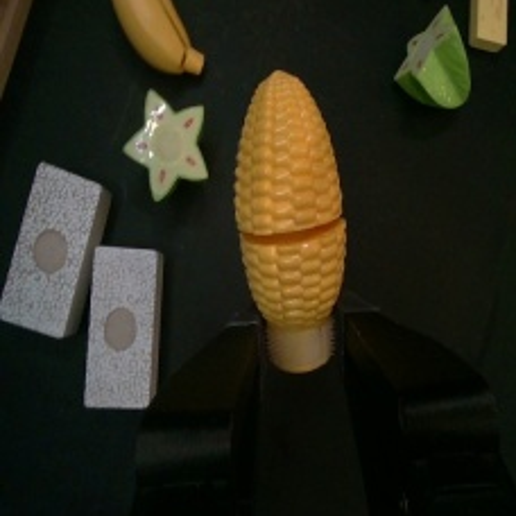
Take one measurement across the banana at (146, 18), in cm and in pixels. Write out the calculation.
Real span ≈ 3.6 cm
Edges: (123, 30), (172, 7)
Apparent span = √((172 − 123)² + (30 − 7)²) = 54 px
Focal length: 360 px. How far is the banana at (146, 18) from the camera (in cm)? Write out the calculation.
Distance = focal length × real span / apparent span = 360 × 3.6 / 54 = 24.0 cm
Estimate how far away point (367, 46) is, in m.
0.294
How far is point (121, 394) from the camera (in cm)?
23.4
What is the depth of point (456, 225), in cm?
29.7
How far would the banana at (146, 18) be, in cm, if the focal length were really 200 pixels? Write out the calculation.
Distance = focal length × real span / apparent span = 200 × 3.6 / 54 = 13.3 cm
